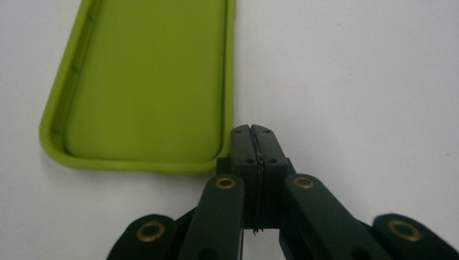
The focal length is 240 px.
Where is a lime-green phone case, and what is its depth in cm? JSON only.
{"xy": [138, 116], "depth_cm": 10.4}
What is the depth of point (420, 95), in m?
0.148
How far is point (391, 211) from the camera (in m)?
0.118
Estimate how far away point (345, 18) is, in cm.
16.2
